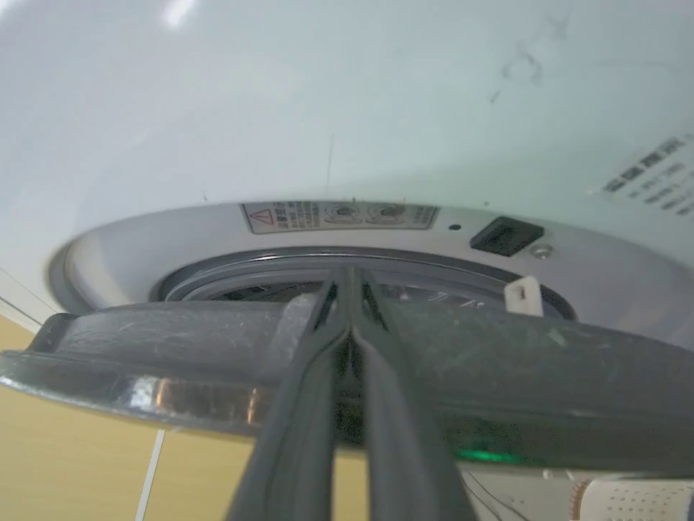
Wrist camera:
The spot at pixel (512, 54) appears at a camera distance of 7 cm.
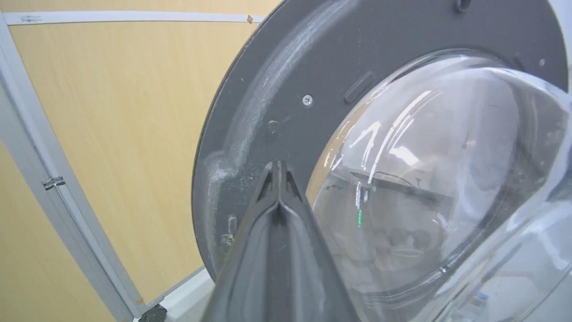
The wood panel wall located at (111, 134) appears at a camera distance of 51 cm.
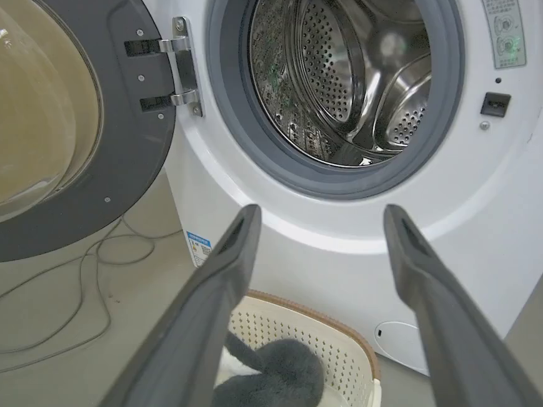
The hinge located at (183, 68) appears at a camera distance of 47 cm.
